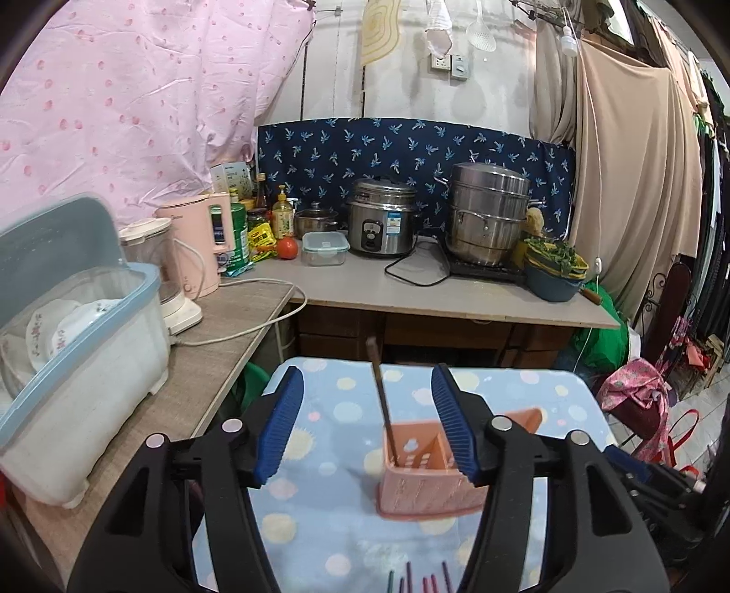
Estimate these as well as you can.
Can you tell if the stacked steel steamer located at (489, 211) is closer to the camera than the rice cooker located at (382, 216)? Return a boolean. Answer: true
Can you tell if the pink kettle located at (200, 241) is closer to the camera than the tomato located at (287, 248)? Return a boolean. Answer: true
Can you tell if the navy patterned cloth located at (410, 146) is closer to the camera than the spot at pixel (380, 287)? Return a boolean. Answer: false
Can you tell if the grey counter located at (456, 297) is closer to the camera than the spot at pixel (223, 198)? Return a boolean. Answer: false
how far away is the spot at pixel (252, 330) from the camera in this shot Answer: Seen from the camera, the spot at pixel (252, 330) lies at a depth of 518 mm.
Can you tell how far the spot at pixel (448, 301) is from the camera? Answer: The z-distance from the camera to the spot at pixel (448, 301) is 735 mm.
